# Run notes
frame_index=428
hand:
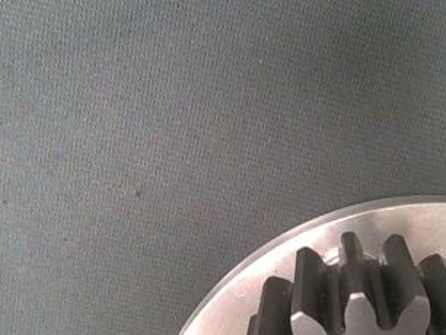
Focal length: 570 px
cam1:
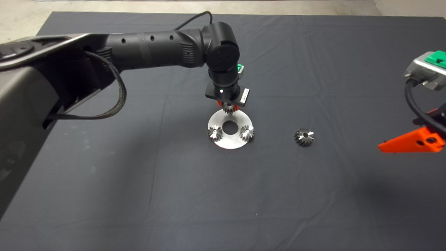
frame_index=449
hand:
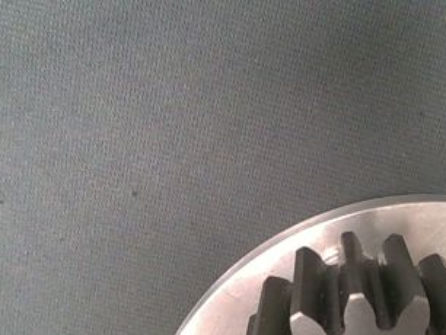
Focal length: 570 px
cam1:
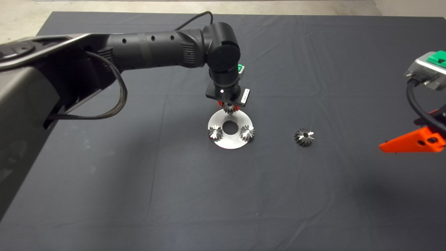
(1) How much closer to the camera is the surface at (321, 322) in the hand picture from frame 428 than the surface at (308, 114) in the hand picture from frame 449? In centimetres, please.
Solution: 5.3 centimetres
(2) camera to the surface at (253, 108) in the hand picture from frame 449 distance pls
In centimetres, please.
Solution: 13.0 centimetres
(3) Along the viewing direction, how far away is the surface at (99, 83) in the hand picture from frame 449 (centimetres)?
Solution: 13.1 centimetres
